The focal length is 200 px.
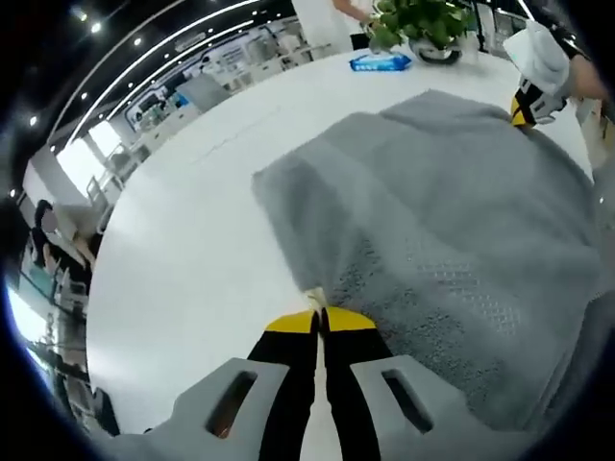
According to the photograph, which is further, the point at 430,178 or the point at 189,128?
the point at 189,128

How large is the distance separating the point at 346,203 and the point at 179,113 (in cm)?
268.9

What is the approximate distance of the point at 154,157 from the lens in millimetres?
634

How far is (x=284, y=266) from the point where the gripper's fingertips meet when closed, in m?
0.038

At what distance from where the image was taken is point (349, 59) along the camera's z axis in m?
0.646

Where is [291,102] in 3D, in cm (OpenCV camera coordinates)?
(-5.3, -26.8, 39.4)

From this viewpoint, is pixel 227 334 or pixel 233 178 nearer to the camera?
pixel 227 334

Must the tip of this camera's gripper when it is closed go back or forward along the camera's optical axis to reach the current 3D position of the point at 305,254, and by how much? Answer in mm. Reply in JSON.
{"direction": "forward", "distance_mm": 26}

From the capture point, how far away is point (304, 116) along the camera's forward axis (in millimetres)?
315

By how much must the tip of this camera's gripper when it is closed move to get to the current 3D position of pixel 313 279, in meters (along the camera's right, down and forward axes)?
(0.001, -0.012, 0.012)

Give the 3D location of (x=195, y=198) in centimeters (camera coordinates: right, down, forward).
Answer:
(-17.6, -3.7, 26.1)

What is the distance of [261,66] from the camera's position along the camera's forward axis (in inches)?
76.98

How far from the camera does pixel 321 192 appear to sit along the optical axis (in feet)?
0.609

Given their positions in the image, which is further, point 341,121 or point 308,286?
point 341,121

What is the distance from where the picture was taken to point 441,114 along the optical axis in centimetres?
20.7

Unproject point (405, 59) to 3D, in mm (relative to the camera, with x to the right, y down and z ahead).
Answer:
(257, -470, 399)

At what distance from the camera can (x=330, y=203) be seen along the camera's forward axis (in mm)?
175

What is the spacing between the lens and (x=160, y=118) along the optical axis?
128.43 inches

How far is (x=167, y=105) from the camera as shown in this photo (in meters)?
3.302

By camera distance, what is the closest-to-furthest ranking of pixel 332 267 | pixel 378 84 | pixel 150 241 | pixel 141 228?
pixel 332 267 < pixel 150 241 < pixel 141 228 < pixel 378 84

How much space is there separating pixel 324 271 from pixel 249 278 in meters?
0.062

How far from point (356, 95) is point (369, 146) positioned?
19.8 centimetres

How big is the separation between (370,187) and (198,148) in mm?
437

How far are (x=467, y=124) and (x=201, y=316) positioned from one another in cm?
35.5

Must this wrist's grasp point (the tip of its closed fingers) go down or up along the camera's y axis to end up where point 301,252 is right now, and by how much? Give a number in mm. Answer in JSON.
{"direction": "up", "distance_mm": 29}

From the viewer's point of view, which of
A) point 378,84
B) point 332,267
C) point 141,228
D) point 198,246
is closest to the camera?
point 332,267

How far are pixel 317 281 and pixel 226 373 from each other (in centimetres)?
9.0
